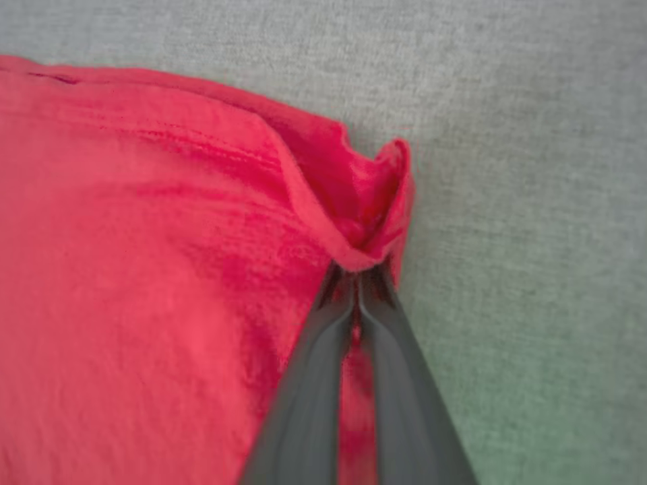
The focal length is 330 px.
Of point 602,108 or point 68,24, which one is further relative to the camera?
point 68,24

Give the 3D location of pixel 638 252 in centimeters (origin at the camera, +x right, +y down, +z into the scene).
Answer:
(10.1, 0.3, 9.5)

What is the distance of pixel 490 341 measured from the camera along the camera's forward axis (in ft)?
0.35

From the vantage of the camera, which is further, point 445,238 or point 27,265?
point 27,265

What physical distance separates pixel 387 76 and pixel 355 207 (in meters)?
0.05

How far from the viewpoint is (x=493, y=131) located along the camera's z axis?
0.10 metres

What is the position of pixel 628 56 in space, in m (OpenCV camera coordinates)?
(0.101, -0.062, 0.096)

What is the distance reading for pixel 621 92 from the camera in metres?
0.10

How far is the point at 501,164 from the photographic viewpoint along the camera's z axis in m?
0.10

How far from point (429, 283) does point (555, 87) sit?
0.256 ft

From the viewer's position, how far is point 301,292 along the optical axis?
11.3 centimetres

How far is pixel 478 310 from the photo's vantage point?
10.6 cm

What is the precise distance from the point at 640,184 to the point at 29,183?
23.6 centimetres

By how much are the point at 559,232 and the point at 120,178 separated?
0.17 metres

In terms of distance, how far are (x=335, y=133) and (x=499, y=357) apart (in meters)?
0.09

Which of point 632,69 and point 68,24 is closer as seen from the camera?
point 632,69

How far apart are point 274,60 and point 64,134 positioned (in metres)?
0.10

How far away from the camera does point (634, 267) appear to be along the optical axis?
95mm

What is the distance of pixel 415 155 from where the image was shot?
0.11m

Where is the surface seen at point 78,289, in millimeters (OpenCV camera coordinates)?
(-97, 19, 136)

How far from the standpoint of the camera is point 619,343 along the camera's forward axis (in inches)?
3.80
